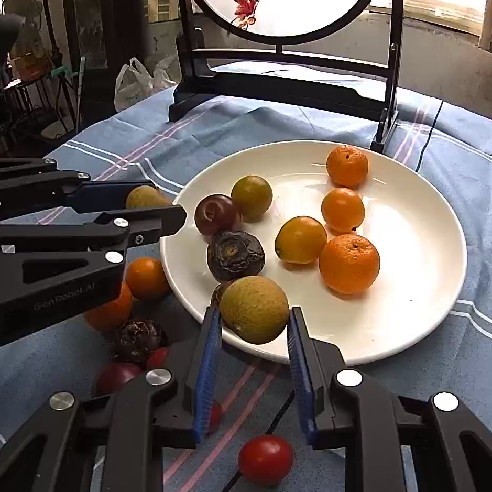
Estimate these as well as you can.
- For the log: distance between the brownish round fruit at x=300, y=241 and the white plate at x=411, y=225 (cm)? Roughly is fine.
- about 12 cm
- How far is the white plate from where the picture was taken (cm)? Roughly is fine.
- about 28 cm
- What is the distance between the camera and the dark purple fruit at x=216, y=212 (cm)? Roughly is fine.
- about 26 cm
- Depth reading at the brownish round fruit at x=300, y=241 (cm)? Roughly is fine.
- about 24 cm
